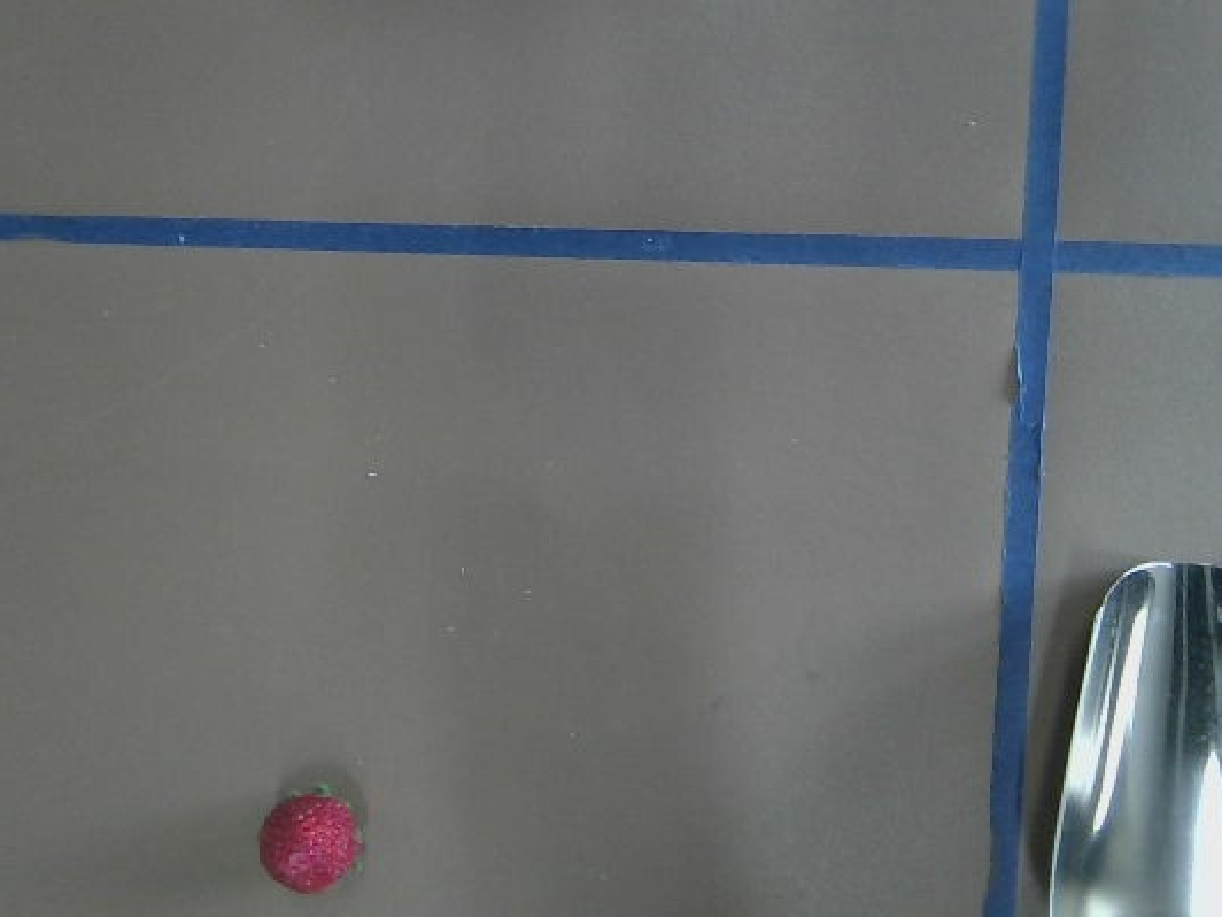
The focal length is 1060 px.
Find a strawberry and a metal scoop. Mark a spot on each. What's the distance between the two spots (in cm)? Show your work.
Strawberry: at (311, 842), depth: about 34.5 cm
Metal scoop: at (1197, 812), depth: about 31.5 cm
Gap across the image: about 27.3 cm
Depth gap = 34.5 - 31.5 = 3.0 cm
Distance = sqrt(gap across the image^2 + depth gap^2) = sqrt(27.3^2 + 3.0^2) = 27.5 cm
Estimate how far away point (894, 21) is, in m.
0.34
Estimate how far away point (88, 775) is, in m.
0.38
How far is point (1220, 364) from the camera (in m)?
0.33
